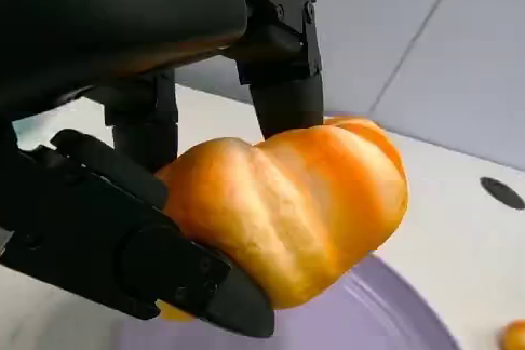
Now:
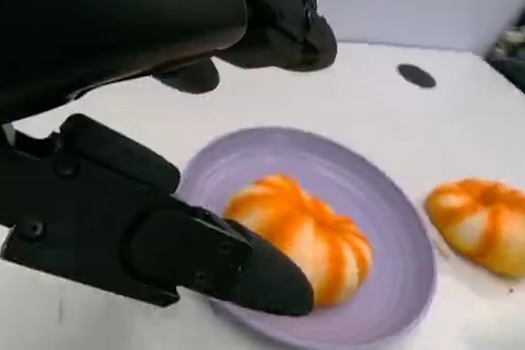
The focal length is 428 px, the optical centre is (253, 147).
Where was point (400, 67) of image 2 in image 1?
[484, 180]
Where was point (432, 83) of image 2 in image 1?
[521, 205]
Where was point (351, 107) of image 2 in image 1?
[421, 205]
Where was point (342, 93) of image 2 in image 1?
[414, 189]
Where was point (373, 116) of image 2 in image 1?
[445, 221]
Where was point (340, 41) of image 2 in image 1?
[421, 139]
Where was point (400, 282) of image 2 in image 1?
out of view
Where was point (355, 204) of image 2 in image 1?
[409, 310]
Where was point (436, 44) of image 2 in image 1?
out of view
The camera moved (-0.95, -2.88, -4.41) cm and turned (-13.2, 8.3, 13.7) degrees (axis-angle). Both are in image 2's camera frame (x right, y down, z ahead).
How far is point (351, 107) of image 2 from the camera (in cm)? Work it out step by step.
Match in image 1: (421, 205)
Lens distortion: small
Without the rotation = (421, 205) rotated by (13.2, -8.3, -13.7) degrees = (351, 74)
Parallax in y = 74 − 107 = -33 px
Pixels from centre = 74 − 147 = -73 px
Depth = (focal length × move down − pixels from centre × move ahead) ÷ parallax = (428 × (-2.88) − (-73) × (-4.41)) ÷ (-33) = (-1232.64 − 321.93) ÷ (-33) = -1554.57 ÷ (-33) = 47.1 cm
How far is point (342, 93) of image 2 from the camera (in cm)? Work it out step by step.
Match in image 1: (414, 189)
Lens distortion: small
Without the rotation = (414, 189) rotated by (13.2, -8.3, -13.7) degrees = (342, 60)
Parallax in y = 60 − 93 = -33 px
Pixels from centre = 60 − 147 = -87 px
Depth = (focal length × move down − pixels from centre × move ahead) ÷ parallax = (428 × (-2.88) − (-87) × (-4.41)) ÷ (-33) = (-1232.64 − 383.67) ÷ (-33) = -1616.31 ÷ (-33) = 49.0 cm
